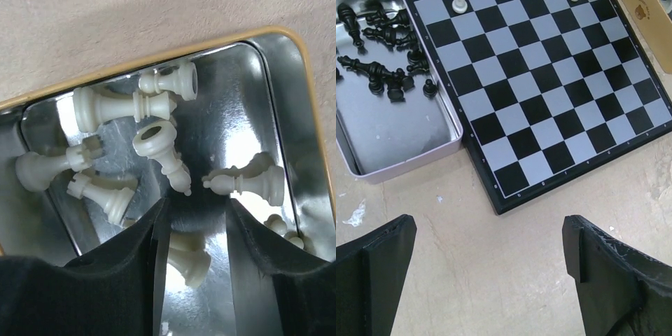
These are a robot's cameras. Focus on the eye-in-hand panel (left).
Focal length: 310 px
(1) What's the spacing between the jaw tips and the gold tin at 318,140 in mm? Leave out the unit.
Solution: 69
